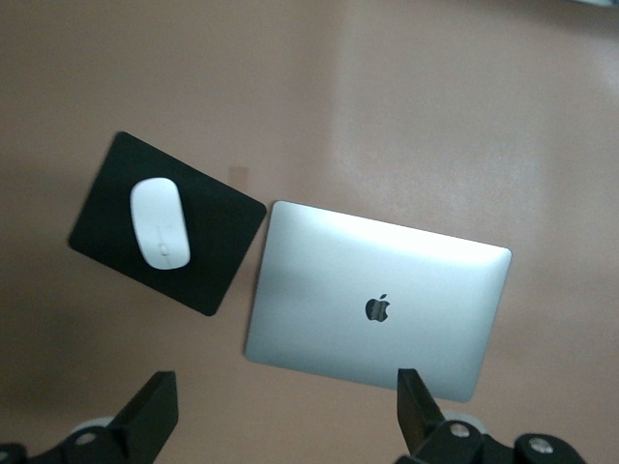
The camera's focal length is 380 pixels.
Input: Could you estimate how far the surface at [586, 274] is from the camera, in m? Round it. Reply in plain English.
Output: In camera coordinates, the surface at [586, 274] has a depth of 0.47m.
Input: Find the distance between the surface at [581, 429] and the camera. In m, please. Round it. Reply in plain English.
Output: The surface at [581, 429] has a depth from the camera of 0.50m.
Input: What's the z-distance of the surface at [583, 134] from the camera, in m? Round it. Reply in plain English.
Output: In camera coordinates, the surface at [583, 134] has a depth of 0.45m.
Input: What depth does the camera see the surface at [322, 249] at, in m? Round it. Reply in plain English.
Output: The depth of the surface at [322, 249] is 0.46m.
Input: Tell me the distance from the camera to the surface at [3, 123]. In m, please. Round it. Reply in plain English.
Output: The distance between the lens and the surface at [3, 123] is 0.45m.
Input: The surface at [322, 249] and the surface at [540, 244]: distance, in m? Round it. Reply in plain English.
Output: A straight line from the surface at [322, 249] to the surface at [540, 244] would be 0.27m long.
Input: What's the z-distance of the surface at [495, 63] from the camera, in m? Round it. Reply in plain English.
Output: From where the picture was taken, the surface at [495, 63] is about 0.44m away.
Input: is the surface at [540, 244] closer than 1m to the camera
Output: Yes.
